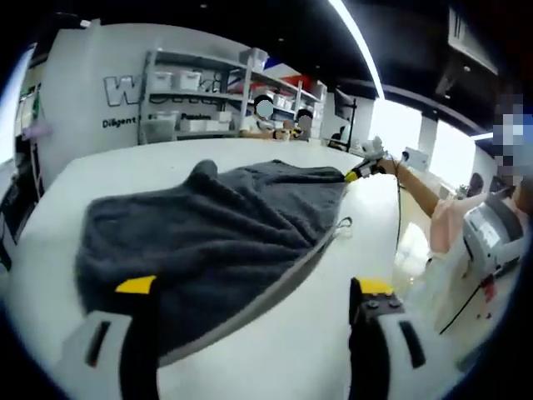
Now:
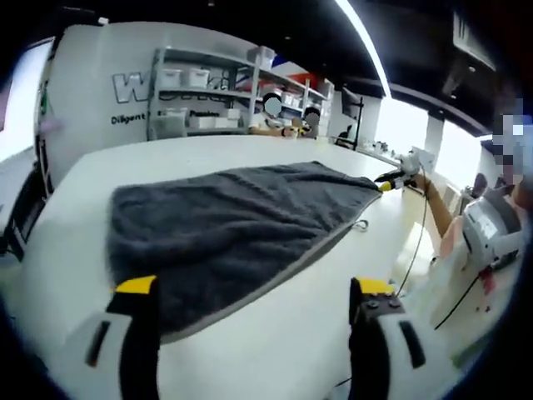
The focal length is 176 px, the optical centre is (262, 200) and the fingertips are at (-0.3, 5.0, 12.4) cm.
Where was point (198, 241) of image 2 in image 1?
[167, 264]
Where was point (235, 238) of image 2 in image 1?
[206, 262]
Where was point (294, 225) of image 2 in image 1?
[275, 241]
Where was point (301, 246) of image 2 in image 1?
[283, 265]
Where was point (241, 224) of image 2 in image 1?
[216, 244]
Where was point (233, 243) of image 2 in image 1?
[204, 268]
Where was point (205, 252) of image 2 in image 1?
[173, 277]
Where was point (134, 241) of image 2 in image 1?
[102, 261]
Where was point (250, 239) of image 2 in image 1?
[225, 262]
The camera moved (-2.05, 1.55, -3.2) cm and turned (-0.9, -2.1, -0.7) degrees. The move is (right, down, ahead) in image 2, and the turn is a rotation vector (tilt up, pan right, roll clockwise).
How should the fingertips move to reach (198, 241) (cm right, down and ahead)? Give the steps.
In image 1: (167, 264)
Lens distortion: too large to triangulate
Depth ≈ 19.2 cm
Right of the camera ≈ -7.4 cm
Down from the camera ≈ 4.8 cm
From the fingertips = (right, down, depth) - fingertips = (-7.4, 4.8, 19.2) - (-0.3, 5.0, 12.4) = (-7.1, -0.2, 6.8) cm
Between the fingers? no
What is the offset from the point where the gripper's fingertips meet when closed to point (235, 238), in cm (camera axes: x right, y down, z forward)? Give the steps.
In image 1: (206, 262)
Lens distortion: too large to triangulate
Depth ≈ 20.9 cm
Right of the camera ≈ -3.3 cm
Down from the camera ≈ 4.7 cm
From the fingertips = (right, down, depth) - fingertips = (-3.3, 4.7, 20.9) - (-0.3, 5.0, 12.4) = (-3.0, -0.3, 8.5) cm
Between the fingers? no
